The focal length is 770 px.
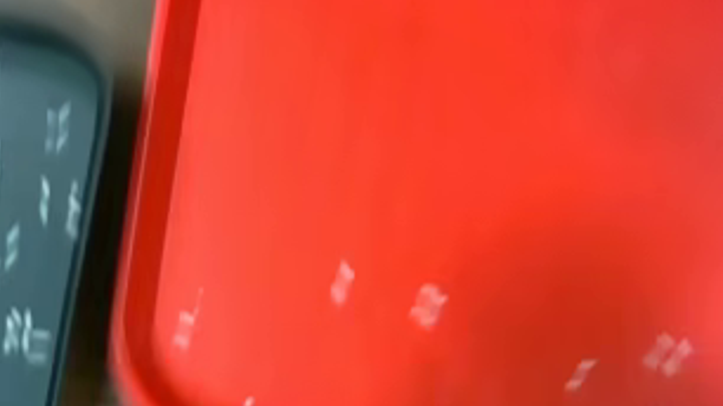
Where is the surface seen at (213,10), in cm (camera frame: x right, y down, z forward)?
(-5.3, -6.9, 28.3)

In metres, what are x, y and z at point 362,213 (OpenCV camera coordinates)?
(0.000, 0.005, 0.290)

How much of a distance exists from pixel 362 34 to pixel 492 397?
14.8cm

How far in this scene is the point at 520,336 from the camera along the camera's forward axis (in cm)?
30.0

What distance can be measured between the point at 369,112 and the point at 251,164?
0.048 metres

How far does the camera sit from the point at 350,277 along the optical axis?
0.288 m

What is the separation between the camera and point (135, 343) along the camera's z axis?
26.7 centimetres

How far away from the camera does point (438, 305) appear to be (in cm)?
29.4

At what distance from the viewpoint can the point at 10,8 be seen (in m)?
0.271

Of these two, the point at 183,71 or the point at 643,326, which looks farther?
the point at 643,326

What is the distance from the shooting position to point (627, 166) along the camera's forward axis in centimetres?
31.1

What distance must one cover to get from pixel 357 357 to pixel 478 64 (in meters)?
0.121

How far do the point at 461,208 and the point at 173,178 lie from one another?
0.109 m

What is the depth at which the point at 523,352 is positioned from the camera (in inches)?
11.82

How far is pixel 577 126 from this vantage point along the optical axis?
12.11 inches

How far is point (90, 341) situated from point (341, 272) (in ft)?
0.307

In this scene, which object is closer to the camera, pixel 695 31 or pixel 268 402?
pixel 268 402

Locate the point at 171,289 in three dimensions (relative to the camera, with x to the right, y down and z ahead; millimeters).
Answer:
(-69, 32, 276)

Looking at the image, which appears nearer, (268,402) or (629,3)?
(268,402)

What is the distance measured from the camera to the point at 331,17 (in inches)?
11.43
